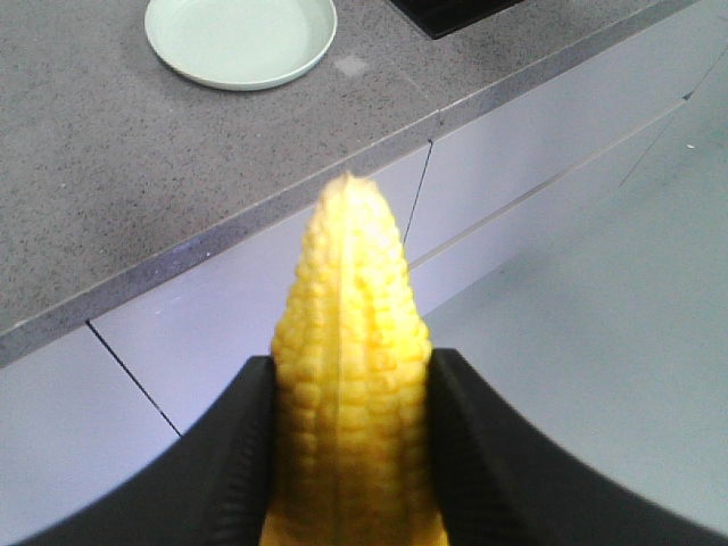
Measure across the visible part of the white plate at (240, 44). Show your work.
Actual size: about 17.7 cm
Endpoints: (151, 44), (329, 44)
Apparent size = 329 - 151 = 178 px
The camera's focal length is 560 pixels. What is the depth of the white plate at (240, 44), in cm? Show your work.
Distance from the camera = focal length * actual size / apparent size = 560 * 17.7 / 178 = 55.7 cm
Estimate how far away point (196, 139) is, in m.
0.54
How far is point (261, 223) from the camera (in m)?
0.53
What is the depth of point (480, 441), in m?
0.08
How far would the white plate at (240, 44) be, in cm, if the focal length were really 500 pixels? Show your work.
Distance from the camera = focal length * actual size / apparent size = 500 * 17.7 / 178 = 49.7 cm
